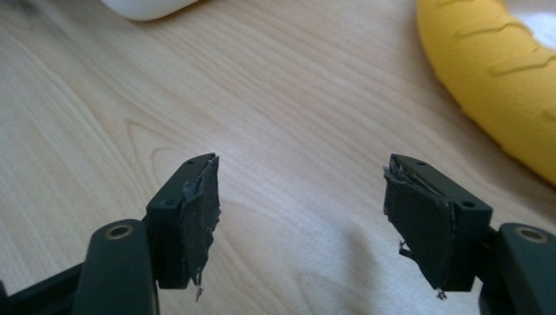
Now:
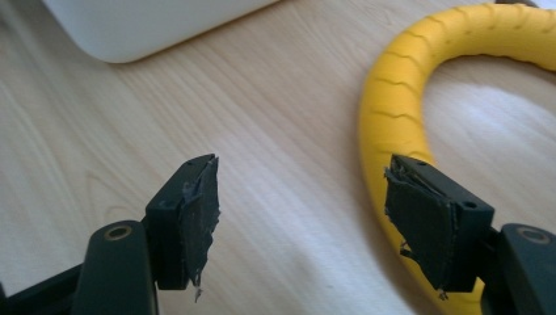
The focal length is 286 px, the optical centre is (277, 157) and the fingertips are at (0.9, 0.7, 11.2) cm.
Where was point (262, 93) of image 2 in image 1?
[304, 29]
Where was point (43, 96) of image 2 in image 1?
[74, 59]
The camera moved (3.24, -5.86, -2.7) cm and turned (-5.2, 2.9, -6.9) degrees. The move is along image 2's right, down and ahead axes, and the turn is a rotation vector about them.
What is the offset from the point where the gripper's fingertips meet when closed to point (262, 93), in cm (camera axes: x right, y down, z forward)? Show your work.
In image 1: (304, 29)
Lens distortion: small
With the camera's turn undone = (304, 29) rotated by (5.2, -2.9, 6.9) degrees = (308, 1)
Disparity in y = 1 - 93 = -92 px
Pixels from centre = 1 - 157 = -156 px
Depth = (focal length * move down - pixels from centre * move ahead) / disparity = (286 * (-5.86) - (-156) * (-2.7)) / (-92) = (-1675.96 - 421.2) / (-92) = -2097.16 / (-92) = 22.8 cm
Right of the camera = (x - centre x) * depth / focal length = (262 - 277) * 22.8 / 286 = -1.2 cm
Down from the camera = (y - centre y) * depth / focal length = (93 - 157) * 22.8 / 286 = -5.1 cm
From the fingertips = (right, down, depth) - fingertips = (-1.2, -5.1, 22.8) - (0.9, 0.7, 11.2) = (-2.1, -5.8, 11.6) cm
Between the fingers? no
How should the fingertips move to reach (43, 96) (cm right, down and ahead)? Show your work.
In image 1: (74, 59)
Lens distortion: small
With the camera's turn undone = (74, 59) rotated by (5.2, -2.9, 6.9) degrees = (58, -2)
Disparity in y = -2 - 96 = -98 px
Pixels from centre = -2 - 157 = -159 px
Depth = (focal length * move down - pixels from centre * move ahead) / disparity = (286 * (-5.86) - (-159) * (-2.7)) / (-98) = (-1675.96 - 429.3) / (-98) = -2105.26 / (-98) = 21.5 cm
Right of the camera ≈ -17.8 cm
Down from the camera ≈ -4.6 cm
From the fingertips = (right, down, depth) - fingertips = (-17.8, -4.6, 21.5) - (0.9, 0.7, 11.2) = (-18.7, -5.3, 10.3) cm
Between the fingers? no
